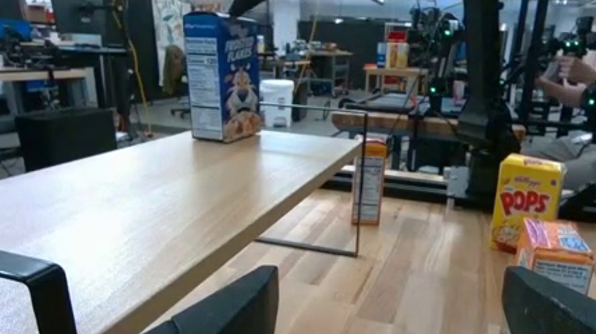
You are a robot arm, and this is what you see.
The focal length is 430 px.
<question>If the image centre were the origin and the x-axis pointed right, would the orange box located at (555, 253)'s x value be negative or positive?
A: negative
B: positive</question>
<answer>B</answer>
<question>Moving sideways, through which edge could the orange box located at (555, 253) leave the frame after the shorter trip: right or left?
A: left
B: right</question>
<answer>B</answer>
